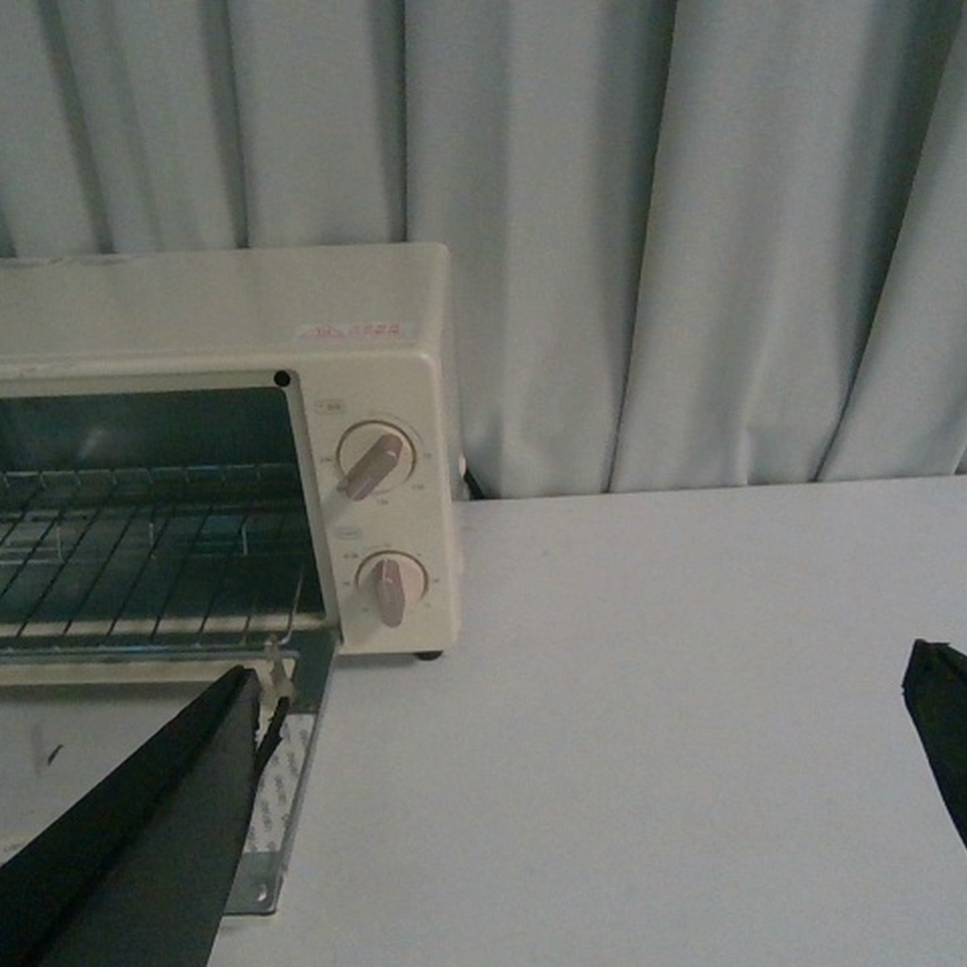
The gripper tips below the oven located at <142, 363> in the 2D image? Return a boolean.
True.
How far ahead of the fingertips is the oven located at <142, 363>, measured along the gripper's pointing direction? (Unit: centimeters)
Roughly 26.6 centimeters.
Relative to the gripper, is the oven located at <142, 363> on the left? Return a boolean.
true
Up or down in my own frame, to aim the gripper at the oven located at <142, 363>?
Down.
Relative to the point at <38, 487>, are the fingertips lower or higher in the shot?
Lower.
